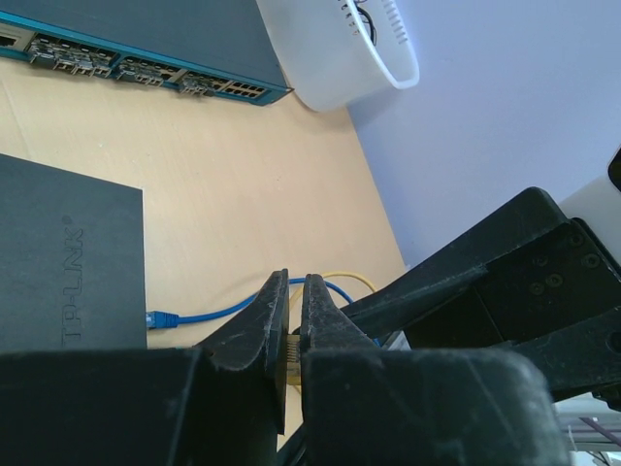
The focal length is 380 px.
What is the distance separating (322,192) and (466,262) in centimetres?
42.7

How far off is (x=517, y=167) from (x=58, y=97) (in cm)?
67.1

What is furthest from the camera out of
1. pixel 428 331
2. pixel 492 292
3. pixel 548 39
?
pixel 548 39

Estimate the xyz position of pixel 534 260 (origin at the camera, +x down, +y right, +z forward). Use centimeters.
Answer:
(0.9, 9.4, 16.1)

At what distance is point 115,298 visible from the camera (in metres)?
0.26

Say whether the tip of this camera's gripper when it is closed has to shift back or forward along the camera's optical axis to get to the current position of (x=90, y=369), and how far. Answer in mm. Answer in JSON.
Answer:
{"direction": "back", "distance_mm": 117}

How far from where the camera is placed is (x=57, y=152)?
275mm

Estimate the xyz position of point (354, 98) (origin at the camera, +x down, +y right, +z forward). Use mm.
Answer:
(-221, 66, 599)

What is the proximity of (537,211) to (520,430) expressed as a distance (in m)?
0.15

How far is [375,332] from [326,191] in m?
0.41

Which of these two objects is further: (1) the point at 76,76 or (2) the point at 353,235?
(2) the point at 353,235

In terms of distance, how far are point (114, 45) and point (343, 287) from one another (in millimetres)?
391

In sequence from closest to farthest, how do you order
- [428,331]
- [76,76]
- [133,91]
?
[428,331]
[76,76]
[133,91]

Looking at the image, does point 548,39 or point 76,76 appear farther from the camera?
point 548,39

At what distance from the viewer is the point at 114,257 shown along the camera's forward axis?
26.5cm

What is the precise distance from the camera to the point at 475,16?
2.115 feet

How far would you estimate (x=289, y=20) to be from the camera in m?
0.53

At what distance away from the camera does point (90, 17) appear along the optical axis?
279 mm

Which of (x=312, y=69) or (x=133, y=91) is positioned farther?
(x=312, y=69)

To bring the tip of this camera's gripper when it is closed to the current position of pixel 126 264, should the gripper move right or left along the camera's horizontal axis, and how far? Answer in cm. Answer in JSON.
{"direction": "left", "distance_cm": 12.8}

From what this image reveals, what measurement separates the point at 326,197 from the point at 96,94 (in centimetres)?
34.1

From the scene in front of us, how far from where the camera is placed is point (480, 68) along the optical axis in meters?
0.66

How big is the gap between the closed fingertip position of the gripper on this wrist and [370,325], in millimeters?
49

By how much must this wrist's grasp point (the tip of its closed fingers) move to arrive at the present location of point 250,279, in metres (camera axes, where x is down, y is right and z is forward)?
(0.026, -0.060, 0.250)

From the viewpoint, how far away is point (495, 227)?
161mm

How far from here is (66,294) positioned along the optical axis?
9.20 inches

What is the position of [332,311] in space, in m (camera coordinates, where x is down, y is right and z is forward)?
(0.019, 0.005, 0.101)
